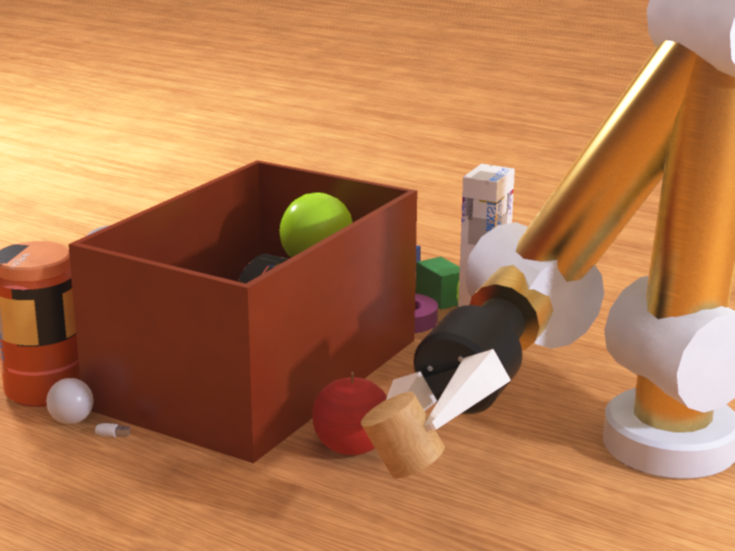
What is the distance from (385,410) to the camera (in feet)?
3.404

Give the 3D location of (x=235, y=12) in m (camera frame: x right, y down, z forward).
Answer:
(-0.310, -0.618, 3.071)

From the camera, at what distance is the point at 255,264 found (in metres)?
1.371

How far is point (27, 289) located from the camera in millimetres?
1209

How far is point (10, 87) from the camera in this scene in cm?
240.5

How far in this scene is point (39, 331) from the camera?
4.025 feet

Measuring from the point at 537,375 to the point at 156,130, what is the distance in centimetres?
102.5

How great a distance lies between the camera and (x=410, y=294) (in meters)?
1.374

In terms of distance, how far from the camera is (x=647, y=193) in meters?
1.137

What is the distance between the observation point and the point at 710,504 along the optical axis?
3.633 feet

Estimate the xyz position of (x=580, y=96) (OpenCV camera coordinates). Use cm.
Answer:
(38.4, -32.3, 236.4)

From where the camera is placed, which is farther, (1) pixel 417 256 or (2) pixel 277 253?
(1) pixel 417 256

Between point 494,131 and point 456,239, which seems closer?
point 456,239

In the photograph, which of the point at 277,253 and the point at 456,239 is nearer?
the point at 277,253

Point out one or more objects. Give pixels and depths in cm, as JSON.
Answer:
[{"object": "plug", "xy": [112, 430], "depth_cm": 120.3}, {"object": "block", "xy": [438, 281], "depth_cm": 147.2}]

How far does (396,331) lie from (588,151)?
0.322 metres

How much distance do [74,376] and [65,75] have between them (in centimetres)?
134.7

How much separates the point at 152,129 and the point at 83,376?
97.1cm
